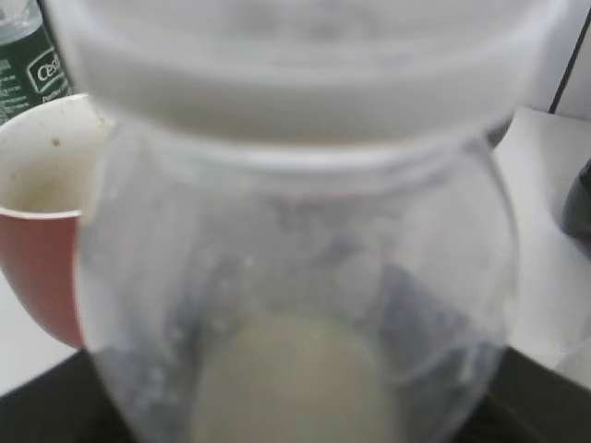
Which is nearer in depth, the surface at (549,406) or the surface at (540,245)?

Depth-wise, of the surface at (549,406) and the surface at (540,245), the nearer is the surface at (549,406).

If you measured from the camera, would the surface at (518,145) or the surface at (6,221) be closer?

Comparing how far the surface at (518,145) and the surface at (6,221) are from the camera, the nearer is the surface at (6,221).

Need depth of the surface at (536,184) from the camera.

The camera is separated from the surface at (536,184) by 10.6 inches.

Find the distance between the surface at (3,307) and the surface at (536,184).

In the real scene, the surface at (3,307) and the surface at (536,184) are separated by 11.4 inches, point to point.

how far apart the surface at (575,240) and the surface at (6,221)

The distance of the surface at (575,240) from the surface at (6,221) is about 10.0 inches.

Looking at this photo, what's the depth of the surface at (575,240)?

Along the camera's viewing axis, the surface at (575,240) is 9.3 inches out.

